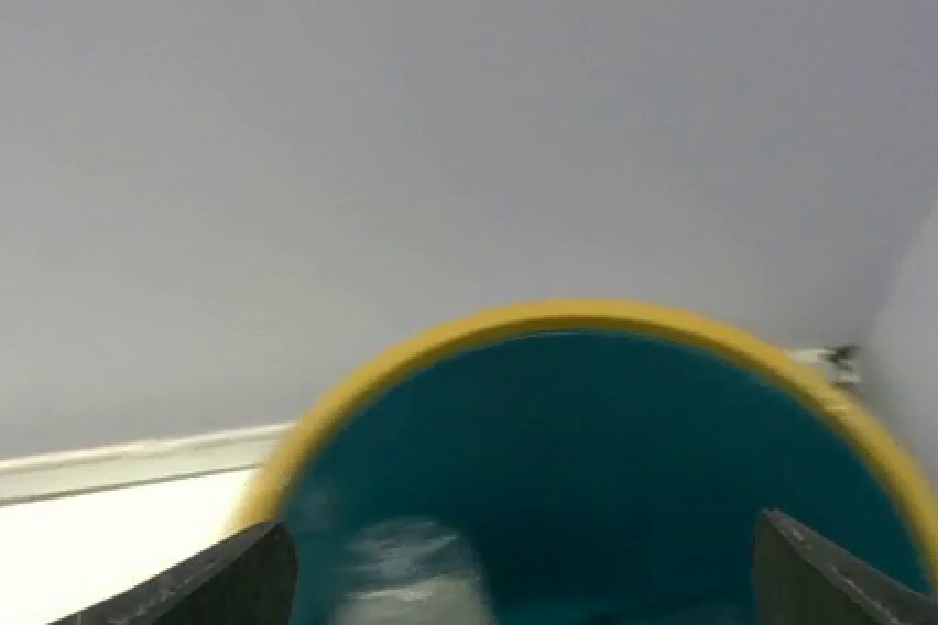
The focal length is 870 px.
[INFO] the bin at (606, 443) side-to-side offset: 3.1cm right
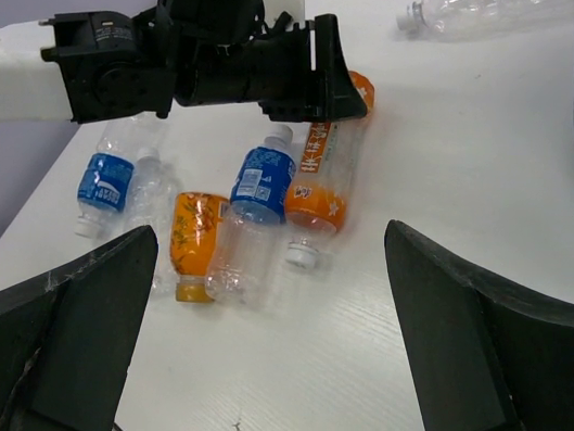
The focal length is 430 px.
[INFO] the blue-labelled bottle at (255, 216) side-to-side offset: 2.5cm left
